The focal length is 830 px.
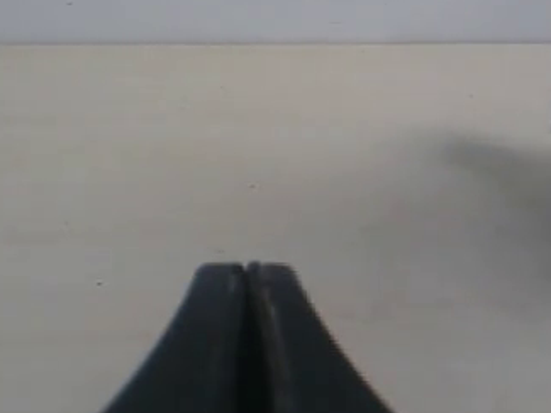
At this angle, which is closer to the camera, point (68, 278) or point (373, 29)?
point (68, 278)

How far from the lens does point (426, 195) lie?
52.1 cm

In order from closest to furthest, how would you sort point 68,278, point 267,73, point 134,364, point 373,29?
1. point 134,364
2. point 68,278
3. point 267,73
4. point 373,29

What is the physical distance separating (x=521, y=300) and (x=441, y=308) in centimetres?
4.5

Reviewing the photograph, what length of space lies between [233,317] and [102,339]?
1.082 feet

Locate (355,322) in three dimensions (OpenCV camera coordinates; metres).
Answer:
(0.041, 0.059, 0.441)

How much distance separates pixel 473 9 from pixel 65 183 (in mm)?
358

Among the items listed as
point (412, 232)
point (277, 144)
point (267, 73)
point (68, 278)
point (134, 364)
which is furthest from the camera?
point (267, 73)

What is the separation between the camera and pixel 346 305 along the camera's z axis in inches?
17.63

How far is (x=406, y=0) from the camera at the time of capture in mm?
644

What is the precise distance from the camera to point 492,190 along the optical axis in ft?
1.743

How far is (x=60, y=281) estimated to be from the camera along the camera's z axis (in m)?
0.440

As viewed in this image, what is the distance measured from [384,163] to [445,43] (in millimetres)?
182

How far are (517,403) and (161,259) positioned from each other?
7.53 inches

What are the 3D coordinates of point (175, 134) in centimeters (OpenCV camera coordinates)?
(-6.6, -4.7, 54.3)

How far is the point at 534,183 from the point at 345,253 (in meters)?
0.147

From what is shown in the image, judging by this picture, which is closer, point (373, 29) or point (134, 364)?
point (134, 364)

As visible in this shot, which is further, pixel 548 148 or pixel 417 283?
pixel 548 148

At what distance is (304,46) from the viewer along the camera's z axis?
64.2 centimetres

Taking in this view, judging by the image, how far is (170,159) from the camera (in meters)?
0.523

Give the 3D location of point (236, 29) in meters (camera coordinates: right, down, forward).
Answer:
(-0.030, -0.138, 0.638)

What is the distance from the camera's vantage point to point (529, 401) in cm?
41.5

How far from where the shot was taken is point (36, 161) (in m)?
0.509
